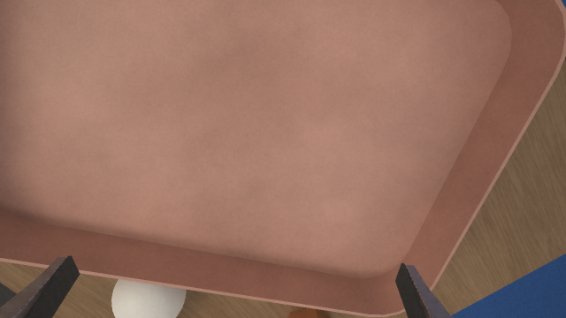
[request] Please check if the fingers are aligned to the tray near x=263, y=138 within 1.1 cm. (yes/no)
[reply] no
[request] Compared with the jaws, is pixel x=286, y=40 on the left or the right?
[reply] right
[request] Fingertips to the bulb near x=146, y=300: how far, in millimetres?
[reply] approx 141 mm
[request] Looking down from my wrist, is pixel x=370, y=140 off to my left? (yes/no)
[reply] no
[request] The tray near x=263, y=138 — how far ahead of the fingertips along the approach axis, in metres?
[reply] 0.122 m ahead.
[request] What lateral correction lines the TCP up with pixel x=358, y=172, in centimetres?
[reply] I'd say 6.8 cm right.
